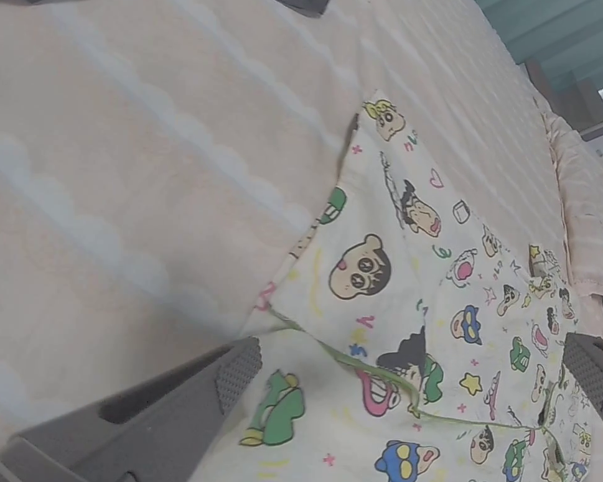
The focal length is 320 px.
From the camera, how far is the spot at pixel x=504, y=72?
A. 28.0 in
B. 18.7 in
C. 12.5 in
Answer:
A. 28.0 in
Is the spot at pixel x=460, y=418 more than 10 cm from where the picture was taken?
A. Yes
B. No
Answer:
A. Yes
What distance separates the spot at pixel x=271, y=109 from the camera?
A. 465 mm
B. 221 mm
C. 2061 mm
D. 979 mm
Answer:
B. 221 mm
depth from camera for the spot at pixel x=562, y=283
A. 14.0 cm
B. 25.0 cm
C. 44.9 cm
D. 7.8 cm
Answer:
C. 44.9 cm
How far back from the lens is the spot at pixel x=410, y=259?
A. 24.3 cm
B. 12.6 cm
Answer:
A. 24.3 cm
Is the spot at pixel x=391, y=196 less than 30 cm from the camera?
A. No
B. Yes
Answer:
B. Yes
